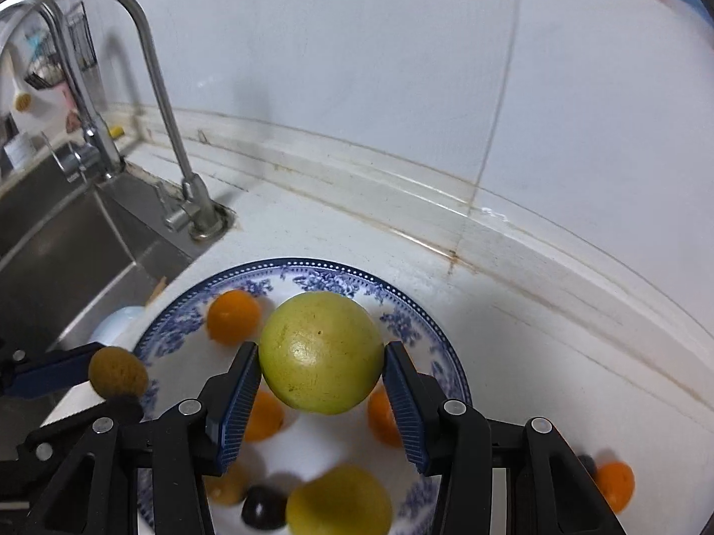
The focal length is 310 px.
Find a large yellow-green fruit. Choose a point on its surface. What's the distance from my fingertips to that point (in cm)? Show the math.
Where the fingertips would meet: pixel (324, 350), depth ≈ 12.9 cm
Large yellow-green fruit: pixel (321, 352), depth ≈ 10.0 cm
Forward = object depth - fingertip depth = 10.0 - 12.9 = -2.9 cm
Right of the fingertips ≈ -0.1 cm
Down from the fingertips ≈ -0.8 cm
Total distance = √(forward² + right² + down²) = √((-2.9)² + (-0.1)² + (-0.8)²) = 3.0 cm
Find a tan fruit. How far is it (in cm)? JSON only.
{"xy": [229, 484], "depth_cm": 12.0}
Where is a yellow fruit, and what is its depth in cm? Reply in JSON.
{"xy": [339, 511], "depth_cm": 9.6}
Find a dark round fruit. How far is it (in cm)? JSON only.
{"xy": [263, 506], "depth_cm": 11.4}
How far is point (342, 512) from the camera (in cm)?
9.6
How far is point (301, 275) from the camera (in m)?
0.220
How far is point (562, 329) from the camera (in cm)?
18.9
